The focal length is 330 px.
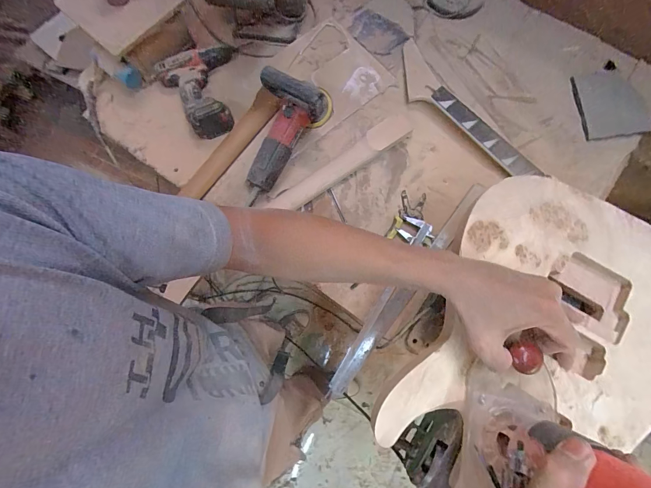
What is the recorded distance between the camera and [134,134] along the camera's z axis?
29.58 inches

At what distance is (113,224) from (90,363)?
3.99 inches

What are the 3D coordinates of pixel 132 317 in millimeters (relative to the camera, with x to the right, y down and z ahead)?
(-152, 58, 257)

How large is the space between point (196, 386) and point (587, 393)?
0.41 m

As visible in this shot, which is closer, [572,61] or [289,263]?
[289,263]

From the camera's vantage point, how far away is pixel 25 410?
16.7cm

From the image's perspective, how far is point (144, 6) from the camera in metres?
0.70

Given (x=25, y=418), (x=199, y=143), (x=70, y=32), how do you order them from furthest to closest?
(x=70, y=32) → (x=199, y=143) → (x=25, y=418)

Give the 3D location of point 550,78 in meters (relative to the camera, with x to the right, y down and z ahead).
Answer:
(0.538, -0.395, 0.780)

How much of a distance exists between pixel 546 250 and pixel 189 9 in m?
0.84

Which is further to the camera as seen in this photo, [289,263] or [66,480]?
[289,263]

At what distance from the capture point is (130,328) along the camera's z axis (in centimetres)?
25.2

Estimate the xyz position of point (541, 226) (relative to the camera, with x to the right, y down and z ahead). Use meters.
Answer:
(0.257, -0.021, 0.387)

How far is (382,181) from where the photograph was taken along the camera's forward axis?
0.73m

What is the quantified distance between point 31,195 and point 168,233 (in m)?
0.09

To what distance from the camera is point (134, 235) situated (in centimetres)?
26.0

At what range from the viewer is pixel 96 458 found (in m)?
0.20

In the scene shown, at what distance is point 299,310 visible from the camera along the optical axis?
4.372ft

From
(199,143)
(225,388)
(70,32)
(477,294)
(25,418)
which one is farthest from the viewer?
(70,32)

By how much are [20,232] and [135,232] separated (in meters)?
0.07

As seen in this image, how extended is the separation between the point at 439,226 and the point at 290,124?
38.3 cm

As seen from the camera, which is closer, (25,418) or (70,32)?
(25,418)

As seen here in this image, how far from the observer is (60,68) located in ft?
3.97
